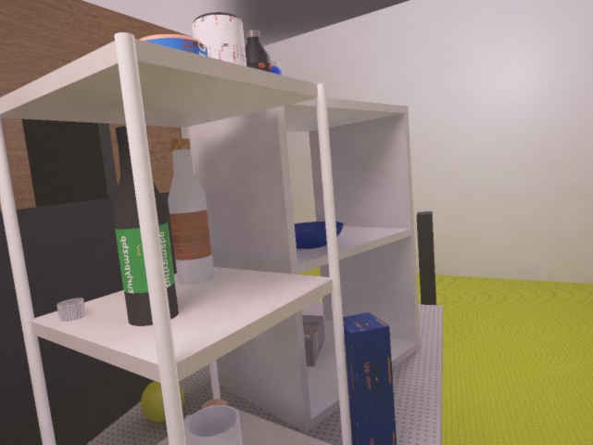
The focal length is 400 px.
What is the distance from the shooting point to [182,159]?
620 mm

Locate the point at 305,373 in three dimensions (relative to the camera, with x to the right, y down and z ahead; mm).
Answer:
(14, 267, 706)

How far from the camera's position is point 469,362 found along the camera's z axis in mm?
2127

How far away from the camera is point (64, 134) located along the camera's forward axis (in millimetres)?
2102

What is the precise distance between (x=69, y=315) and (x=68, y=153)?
1.944 metres

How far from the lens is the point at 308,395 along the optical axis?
2.338 ft

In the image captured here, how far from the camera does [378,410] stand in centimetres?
62.0

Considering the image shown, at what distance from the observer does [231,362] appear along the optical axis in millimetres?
849

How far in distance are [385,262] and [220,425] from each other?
57.2 cm

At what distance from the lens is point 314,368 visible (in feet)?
2.979

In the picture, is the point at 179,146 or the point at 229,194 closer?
the point at 179,146

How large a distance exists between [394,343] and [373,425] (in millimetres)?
405

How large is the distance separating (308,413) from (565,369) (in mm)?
1861

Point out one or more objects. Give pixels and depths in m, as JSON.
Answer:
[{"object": "box", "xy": [370, 380], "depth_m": 0.611}, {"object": "bottle", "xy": [189, 219], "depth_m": 0.617}, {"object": "gear", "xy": [71, 310], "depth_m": 0.494}, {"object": "mug", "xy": [213, 425], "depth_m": 0.631}]

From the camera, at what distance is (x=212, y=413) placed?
0.629 m

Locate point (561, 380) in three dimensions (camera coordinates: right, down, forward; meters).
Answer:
(1.230, 0.736, 1.905)

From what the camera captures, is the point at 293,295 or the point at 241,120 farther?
the point at 241,120
